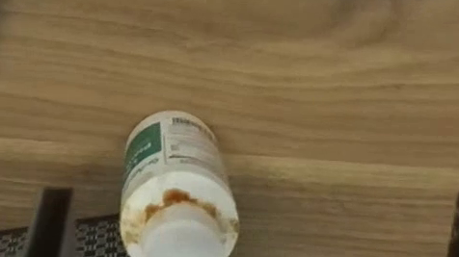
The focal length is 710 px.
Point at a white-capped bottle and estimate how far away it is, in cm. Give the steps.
Position in the image: (178, 207)
Opposite edges: (121, 201), (233, 201)
Size in the image = 233 - 121 = 112 px
Real size ≈ 3.9 cm
Distance = focal length · real size / size in the image = 710 · 3.9 / 112 = 24.7 cm
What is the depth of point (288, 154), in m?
0.319
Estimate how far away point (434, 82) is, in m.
0.309
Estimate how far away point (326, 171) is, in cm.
32.1
